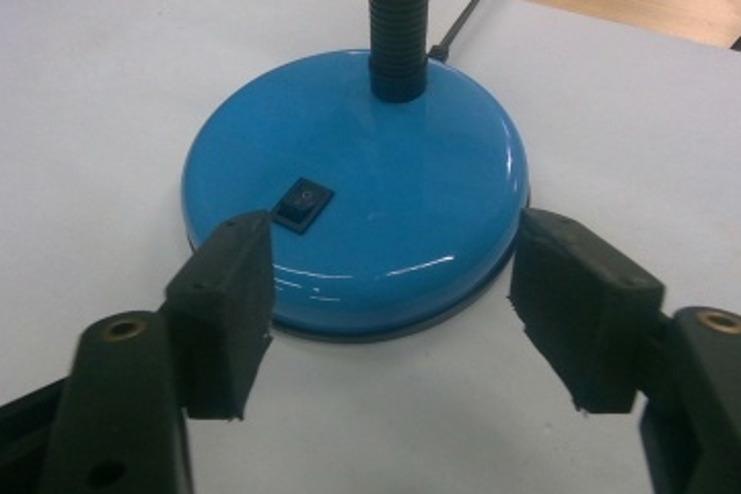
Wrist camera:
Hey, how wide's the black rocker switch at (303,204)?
1.4 cm
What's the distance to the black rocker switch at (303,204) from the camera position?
15.8 cm
